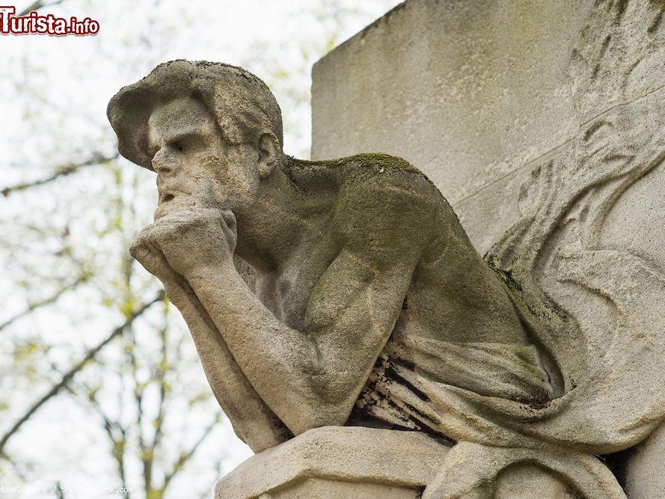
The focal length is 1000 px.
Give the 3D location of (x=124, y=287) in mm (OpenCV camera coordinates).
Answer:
(-2143, 393, 10271)

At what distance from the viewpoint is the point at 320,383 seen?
300 centimetres

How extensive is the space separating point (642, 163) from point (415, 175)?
85 cm

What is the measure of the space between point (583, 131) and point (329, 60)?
74.4 inches

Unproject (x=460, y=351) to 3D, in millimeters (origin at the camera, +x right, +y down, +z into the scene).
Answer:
(415, 330, 3251)

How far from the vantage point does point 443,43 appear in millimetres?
4808

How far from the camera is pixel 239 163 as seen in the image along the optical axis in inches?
131

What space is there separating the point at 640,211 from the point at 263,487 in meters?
1.62

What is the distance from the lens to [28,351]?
960 cm

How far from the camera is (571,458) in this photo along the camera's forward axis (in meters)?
3.13

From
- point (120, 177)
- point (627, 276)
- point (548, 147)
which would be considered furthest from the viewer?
point (120, 177)

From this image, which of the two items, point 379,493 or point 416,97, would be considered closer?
point 379,493

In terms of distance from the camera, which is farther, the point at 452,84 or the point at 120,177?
the point at 120,177

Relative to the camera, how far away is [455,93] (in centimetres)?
464

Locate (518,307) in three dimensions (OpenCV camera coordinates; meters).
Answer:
(0.65, 0.21, 3.53)

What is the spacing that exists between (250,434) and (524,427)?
2.82 ft

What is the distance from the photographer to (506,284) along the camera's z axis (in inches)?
142

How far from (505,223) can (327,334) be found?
4.20ft

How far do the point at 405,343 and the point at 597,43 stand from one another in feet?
5.28

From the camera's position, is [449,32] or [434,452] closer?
[434,452]

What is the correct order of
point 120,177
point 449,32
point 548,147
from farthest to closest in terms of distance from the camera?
point 120,177, point 449,32, point 548,147

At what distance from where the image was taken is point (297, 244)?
3.42m

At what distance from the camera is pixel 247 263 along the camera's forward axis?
3717 mm
